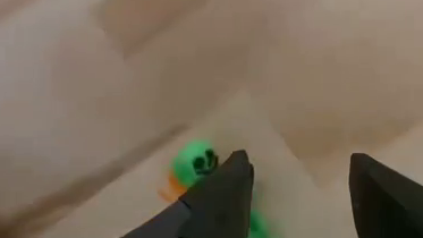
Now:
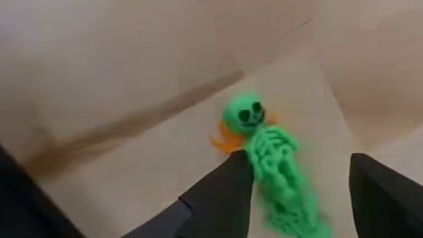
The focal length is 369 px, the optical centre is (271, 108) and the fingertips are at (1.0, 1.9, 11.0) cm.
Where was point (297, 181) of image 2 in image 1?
[259, 228]
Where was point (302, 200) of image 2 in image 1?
out of view
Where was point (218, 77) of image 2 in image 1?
[162, 131]
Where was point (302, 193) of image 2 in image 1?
out of view
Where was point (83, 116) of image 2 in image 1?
[24, 188]
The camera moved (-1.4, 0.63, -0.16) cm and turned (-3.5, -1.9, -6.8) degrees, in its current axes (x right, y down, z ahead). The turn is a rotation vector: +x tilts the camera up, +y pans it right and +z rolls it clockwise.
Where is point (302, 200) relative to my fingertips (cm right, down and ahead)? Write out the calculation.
In image 1: out of view, so can't triangulate
Depth ~ 12.2 cm
Right of the camera = (x - centre x) * depth / focal length = (302 - 271) * 12.2 / 369 = 1.0 cm
Down from the camera = (y - centre y) * depth / focal length = (200 - 108) * 12.2 / 369 = 3.0 cm
Offset = (right, down, depth) - fingertips = (1.0, 3.0, 12.2) - (1.0, 1.9, 11.0) = (0.0, 1.1, 1.2) cm
Is that point where the fingertips would close? maybe
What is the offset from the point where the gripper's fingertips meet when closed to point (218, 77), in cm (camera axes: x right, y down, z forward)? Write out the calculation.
In image 1: (162, 131)
Lens distortion: small
With the camera's turn undone = (162, 131) rotated by (3.5, 1.9, 6.8) degrees = (175, 96)
Shift in x = 175 - 218 = -43 px
Pixels from centre = 175 - 271 = -96 px
Depth = (focal length * move right - pixels from centre * move ahead) / shift = (369 * (-1.4) - (-96) * (-0.16)) / (-43) = (-516.6 - 15.36) / (-43) = -531.96 / (-43) = 12.4 cm
Right of the camera = (x - centre x) * depth / focal length = (218 - 271) * 12.4 / 369 = -1.8 cm
Down from the camera = (y - centre y) * depth / focal length = (77 - 108) * 12.4 / 369 = -1.0 cm
Offset = (right, down, depth) - fingertips = (-1.8, -1.0, 12.4) - (1.0, 1.9, 11.0) = (-2.8, -2.9, 1.4) cm
Is that point where the fingertips would close? no
